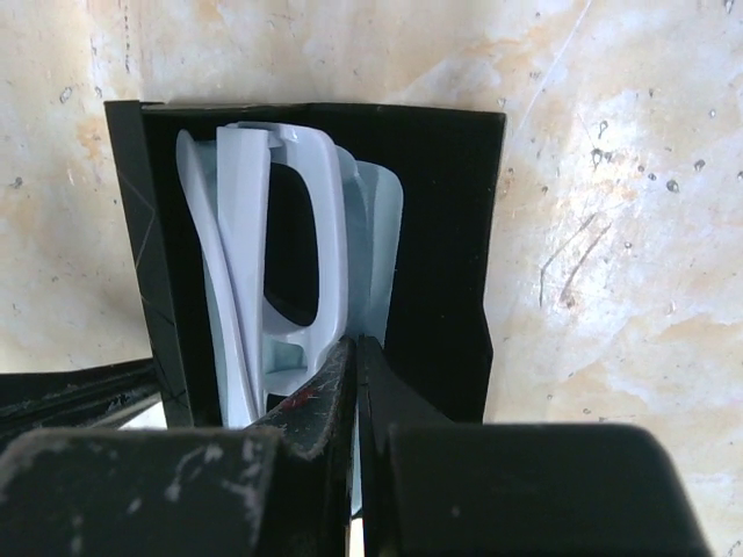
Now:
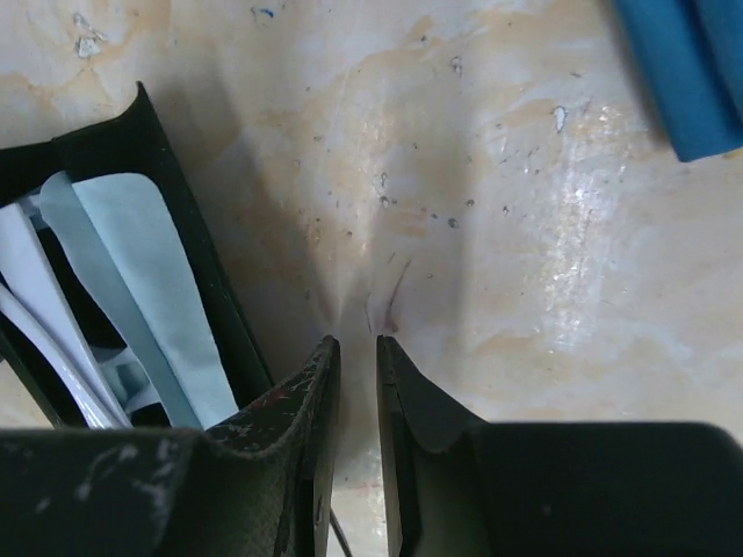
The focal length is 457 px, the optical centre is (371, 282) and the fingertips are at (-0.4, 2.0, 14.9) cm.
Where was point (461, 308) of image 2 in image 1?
[656, 284]
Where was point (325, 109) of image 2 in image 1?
[552, 40]
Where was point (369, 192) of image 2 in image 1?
[581, 142]
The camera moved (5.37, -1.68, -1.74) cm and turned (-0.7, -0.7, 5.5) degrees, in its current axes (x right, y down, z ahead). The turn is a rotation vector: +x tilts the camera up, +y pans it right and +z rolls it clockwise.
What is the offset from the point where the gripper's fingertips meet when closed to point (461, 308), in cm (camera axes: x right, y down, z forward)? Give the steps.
In image 1: (656, 284)
Lens distortion: small
Without the rotation = (656, 284) rotated by (0.7, 0.7, -5.5) degrees = (663, 251)
Shift in x = 663 - 461 = 202 px
Pixels from centre = 663 - 371 = 292 px
Depth = (focal length * move right - pixels from centre * move ahead) / shift = (457 * 5.37 - 292 * (-1.74)) / 202 = (2454.09 - (-508.08)) / 202 = 2962.17 / 202 = 14.7 cm
Right of the camera = (x - centre x) * depth / focal length = (461 - 371) * 14.7 / 457 = 2.9 cm
Down from the camera = (y - centre y) * depth / focal length = (308 - 282) * 14.7 / 457 = 0.8 cm
From the fingertips = (right, down, depth) - fingertips = (2.9, 0.8, 14.7) - (-0.4, 2.0, 14.9) = (3.3, -1.2, -0.2) cm
Between the fingers? maybe
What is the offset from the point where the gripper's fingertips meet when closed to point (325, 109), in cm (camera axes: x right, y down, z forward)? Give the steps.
In image 1: (552, 40)
Lens distortion: small
Without the rotation = (552, 40) rotated by (0.7, 0.7, -5.5) degrees = (535, 15)
Shift in x = 535 - 325 = 210 px
Pixels from centre = 535 - 371 = 164 px
Depth = (focal length * move right - pixels from centre * move ahead) / shift = (457 * 5.37 - 164 * (-1.74)) / 210 = (2454.09 - (-285.36)) / 210 = 2739.45 / 210 = 13.0 cm
Right of the camera = (x - centre x) * depth / focal length = (325 - 371) * 13.0 / 457 = -1.3 cm
Down from the camera = (y - centre y) * depth / focal length = (109 - 282) * 13.0 / 457 = -4.9 cm
From the fingertips = (right, down, depth) - fingertips = (-1.3, -4.9, 13.0) - (-0.4, 2.0, 14.9) = (-0.9, -6.9, -1.9) cm
Between the fingers? no
